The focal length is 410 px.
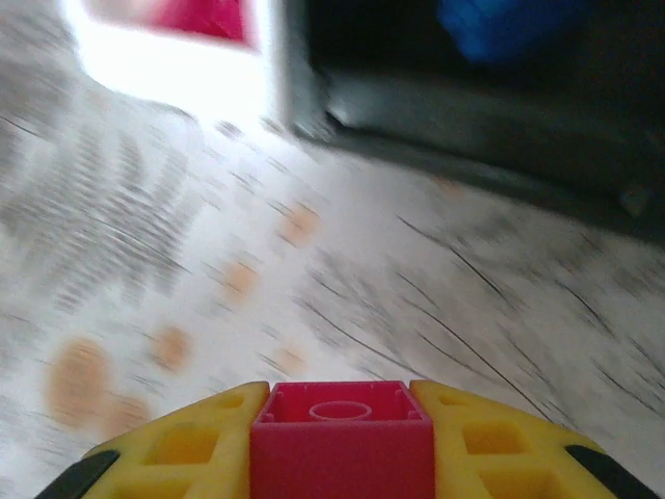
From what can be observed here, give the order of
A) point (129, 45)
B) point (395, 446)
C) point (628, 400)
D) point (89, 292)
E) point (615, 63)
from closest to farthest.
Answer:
1. point (395, 446)
2. point (628, 400)
3. point (615, 63)
4. point (129, 45)
5. point (89, 292)

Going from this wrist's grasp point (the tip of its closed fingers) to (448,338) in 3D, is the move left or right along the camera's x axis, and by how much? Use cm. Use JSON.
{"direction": "right", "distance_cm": 3.7}

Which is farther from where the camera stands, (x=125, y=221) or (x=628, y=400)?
(x=125, y=221)

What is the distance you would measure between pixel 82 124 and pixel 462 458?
269mm

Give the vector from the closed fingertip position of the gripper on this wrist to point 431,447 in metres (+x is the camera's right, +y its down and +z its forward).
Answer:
(0.015, -0.003, -0.027)

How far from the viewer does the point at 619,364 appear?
11.8cm

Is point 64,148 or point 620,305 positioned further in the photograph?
point 64,148

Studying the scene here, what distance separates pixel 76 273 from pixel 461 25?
0.211m

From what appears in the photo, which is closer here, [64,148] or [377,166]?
[377,166]

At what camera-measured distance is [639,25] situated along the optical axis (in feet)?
0.444

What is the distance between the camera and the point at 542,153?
0.101 metres

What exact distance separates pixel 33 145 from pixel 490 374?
28.9 cm

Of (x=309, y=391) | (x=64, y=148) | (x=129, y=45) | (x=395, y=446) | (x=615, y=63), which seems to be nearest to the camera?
(x=395, y=446)

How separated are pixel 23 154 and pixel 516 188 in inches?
11.36

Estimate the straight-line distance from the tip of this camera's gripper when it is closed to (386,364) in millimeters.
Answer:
52

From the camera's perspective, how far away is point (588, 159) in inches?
3.78

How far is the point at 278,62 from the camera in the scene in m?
0.128

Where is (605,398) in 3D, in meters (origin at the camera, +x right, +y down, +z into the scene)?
(0.079, 0.044, 0.117)

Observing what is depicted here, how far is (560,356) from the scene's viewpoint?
124 mm

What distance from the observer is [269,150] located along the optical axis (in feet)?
0.603

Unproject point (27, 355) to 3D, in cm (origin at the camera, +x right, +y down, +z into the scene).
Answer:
(-15.9, 5.5, 20.7)

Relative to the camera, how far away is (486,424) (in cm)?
7.1

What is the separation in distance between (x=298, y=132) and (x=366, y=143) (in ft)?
0.084

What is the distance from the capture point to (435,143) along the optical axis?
0.116 meters

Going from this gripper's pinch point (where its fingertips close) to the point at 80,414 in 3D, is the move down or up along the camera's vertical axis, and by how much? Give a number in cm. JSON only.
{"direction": "down", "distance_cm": 4.1}

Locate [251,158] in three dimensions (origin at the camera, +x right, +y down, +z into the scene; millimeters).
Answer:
(-38, -42, 186)

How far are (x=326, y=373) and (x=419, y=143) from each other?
87 mm
